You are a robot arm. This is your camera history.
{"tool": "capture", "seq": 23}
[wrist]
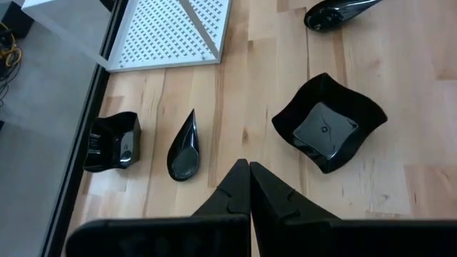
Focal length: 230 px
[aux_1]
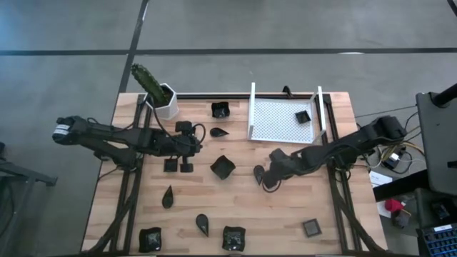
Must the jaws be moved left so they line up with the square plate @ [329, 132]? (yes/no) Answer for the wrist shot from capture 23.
No

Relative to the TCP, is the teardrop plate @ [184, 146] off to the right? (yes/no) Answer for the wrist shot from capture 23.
No

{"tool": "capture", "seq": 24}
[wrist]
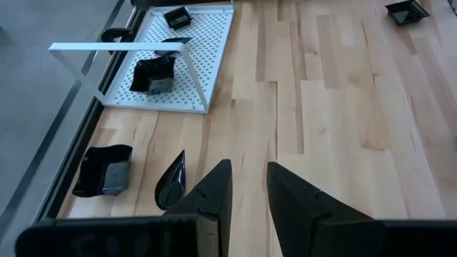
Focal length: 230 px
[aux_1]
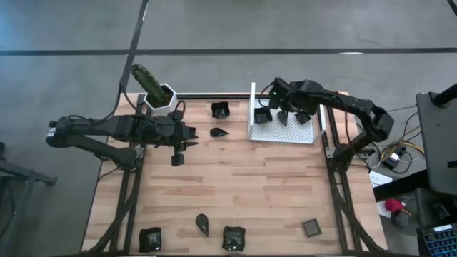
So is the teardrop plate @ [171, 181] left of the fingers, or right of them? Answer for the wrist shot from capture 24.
Left

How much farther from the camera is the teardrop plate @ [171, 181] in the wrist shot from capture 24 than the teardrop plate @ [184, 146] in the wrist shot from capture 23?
5.5cm

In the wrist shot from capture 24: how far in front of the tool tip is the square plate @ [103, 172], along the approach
About 25.9cm

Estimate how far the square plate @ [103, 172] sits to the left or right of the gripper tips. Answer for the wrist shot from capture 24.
Left by 23.5cm

